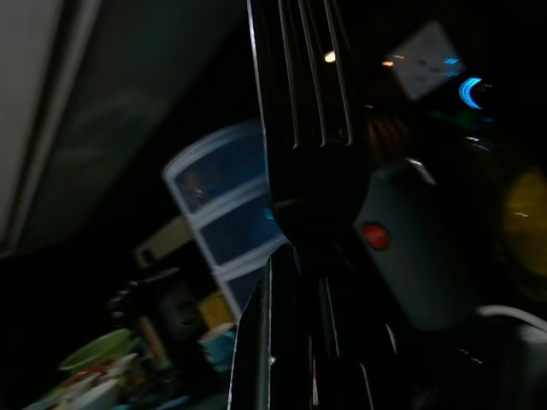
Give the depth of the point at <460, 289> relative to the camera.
45.2 centimeters.
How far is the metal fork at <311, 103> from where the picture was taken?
9.7 centimeters.
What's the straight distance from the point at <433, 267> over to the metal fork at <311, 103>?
42.6 centimeters.
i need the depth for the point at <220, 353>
72.9 centimeters.
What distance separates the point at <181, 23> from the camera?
57.6 centimeters.
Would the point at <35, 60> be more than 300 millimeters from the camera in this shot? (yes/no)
Yes.
